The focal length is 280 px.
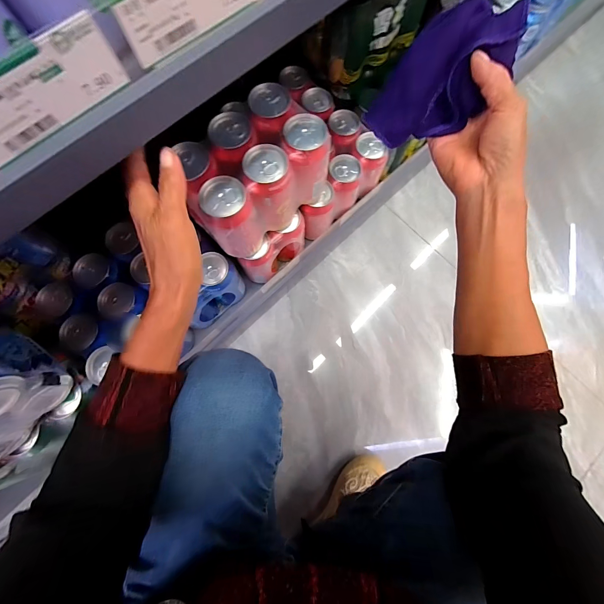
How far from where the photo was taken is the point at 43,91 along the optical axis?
0.157 meters

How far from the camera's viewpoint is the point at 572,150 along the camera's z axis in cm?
74.9

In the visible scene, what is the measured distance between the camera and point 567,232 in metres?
0.714

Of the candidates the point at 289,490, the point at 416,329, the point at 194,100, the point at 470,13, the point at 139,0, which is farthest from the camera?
the point at 416,329

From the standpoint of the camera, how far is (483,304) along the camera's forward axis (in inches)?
10.66

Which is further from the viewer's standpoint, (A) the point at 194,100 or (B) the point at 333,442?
(B) the point at 333,442

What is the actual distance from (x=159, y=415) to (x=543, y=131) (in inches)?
43.77

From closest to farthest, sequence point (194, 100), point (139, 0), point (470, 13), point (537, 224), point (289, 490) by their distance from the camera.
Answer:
point (139, 0) → point (194, 100) → point (470, 13) → point (289, 490) → point (537, 224)

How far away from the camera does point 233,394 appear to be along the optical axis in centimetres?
26.0

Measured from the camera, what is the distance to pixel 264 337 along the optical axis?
0.648 m

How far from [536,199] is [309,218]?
0.693 metres

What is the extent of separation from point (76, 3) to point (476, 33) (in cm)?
29.1

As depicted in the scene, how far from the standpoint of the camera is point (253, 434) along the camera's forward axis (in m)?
0.272

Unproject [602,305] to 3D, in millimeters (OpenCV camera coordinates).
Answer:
(737, 8, 689)

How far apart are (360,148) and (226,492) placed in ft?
1.712

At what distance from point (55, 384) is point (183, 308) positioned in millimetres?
243

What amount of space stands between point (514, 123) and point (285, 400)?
57.0cm

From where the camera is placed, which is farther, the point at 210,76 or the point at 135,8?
the point at 210,76

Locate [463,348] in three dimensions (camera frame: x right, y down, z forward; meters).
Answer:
(0.165, 0.048, 0.287)

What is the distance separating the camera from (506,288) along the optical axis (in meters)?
0.258

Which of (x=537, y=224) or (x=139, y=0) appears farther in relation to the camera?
(x=537, y=224)

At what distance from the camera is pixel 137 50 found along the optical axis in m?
0.174

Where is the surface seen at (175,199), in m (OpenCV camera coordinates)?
(-0.101, -0.082, 0.225)
